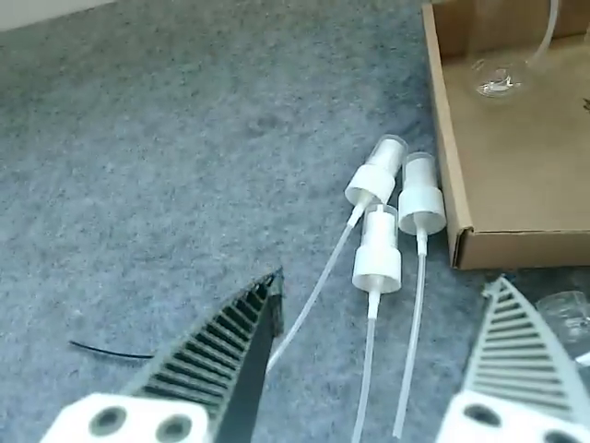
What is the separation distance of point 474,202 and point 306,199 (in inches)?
3.56

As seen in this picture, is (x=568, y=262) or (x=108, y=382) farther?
(x=108, y=382)

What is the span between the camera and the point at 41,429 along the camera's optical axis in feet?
0.711

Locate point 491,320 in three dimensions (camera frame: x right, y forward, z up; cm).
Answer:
(4.7, 10.0, -2.4)

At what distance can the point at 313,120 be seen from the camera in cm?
27.3

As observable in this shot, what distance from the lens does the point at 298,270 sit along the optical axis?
22.4 centimetres

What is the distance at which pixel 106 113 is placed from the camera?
13.08 inches

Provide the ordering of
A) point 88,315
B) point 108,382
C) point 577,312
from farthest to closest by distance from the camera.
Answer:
point 88,315 → point 108,382 → point 577,312

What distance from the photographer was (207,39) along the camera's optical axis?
0.346 meters

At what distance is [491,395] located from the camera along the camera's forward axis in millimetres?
80

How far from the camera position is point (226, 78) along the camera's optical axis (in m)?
0.316

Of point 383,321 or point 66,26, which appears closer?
point 383,321

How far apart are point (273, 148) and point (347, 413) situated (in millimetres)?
162

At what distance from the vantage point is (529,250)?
0.567 ft

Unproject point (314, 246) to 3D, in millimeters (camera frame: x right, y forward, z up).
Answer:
(11, 228, -15)

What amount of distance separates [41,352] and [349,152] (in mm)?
214

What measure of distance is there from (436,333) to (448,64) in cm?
17.0
